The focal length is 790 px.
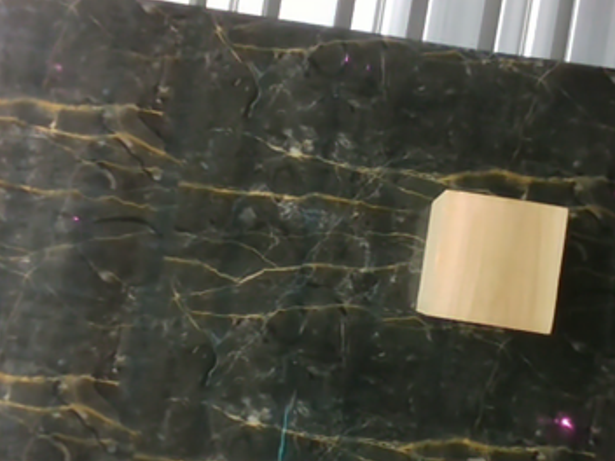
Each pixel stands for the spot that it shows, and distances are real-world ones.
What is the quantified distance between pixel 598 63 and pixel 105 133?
272 millimetres

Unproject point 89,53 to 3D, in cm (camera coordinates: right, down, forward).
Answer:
(-11.7, -9.6, 44.0)

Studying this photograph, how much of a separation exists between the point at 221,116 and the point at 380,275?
122 mm

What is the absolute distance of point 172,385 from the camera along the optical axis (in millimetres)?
425

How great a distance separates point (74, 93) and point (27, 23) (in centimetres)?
4.6

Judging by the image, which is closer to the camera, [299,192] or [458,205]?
[458,205]

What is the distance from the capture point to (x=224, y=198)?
0.431 meters

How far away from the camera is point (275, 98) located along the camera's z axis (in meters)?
0.434

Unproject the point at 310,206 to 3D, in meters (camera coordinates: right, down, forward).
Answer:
(0.001, -0.013, 0.429)

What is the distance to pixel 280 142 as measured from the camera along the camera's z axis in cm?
43.2

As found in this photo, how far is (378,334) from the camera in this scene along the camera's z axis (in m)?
0.423

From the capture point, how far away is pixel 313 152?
1.415 feet

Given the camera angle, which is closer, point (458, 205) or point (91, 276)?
point (458, 205)

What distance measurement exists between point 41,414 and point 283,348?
133mm

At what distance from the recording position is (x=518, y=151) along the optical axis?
0.427 metres

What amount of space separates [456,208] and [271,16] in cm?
15.5

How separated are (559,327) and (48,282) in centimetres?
27.7

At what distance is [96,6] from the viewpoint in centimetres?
44.1

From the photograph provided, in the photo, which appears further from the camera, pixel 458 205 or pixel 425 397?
pixel 425 397

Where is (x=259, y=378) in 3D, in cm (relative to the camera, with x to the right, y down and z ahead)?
(-2.6, 7.9, 42.3)

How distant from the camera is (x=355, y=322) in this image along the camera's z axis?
16.68 inches
